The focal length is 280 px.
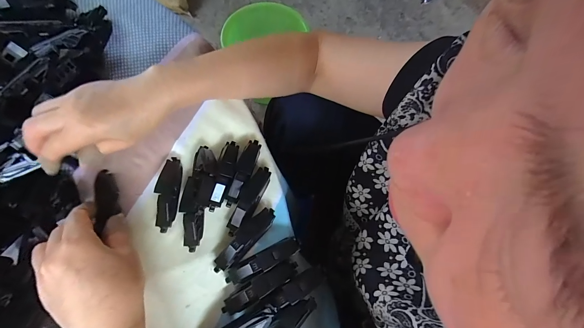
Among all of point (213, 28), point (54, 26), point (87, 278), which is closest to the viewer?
point (87, 278)

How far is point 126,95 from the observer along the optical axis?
0.278m

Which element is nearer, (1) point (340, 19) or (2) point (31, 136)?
(2) point (31, 136)

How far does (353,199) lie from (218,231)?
0.177 metres

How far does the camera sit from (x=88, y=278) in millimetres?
212

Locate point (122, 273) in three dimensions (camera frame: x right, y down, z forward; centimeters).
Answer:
(-13.7, 8.9, 22.7)

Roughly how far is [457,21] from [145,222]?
1.718 meters

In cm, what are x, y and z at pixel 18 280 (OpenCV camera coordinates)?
(-26.0, 11.1, 26.7)

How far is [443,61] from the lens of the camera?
0.238 m

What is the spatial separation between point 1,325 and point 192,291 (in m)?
0.157

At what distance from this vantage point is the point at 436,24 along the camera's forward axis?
1458 mm

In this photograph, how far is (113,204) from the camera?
30.0cm

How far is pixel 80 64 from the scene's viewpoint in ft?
1.137

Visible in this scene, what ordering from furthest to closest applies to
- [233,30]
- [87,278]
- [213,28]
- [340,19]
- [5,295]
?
[340,19] > [213,28] > [233,30] > [5,295] > [87,278]

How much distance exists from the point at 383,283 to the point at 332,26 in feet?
5.091

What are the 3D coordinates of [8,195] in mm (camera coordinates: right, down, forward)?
(-299, 33, 296)

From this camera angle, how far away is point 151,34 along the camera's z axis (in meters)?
0.395

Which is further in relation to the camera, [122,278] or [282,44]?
[282,44]

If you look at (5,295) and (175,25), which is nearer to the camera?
(5,295)

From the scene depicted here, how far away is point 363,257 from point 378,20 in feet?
4.816

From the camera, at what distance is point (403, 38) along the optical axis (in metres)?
1.449

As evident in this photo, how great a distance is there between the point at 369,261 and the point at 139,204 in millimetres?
262

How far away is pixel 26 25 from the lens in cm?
34.1
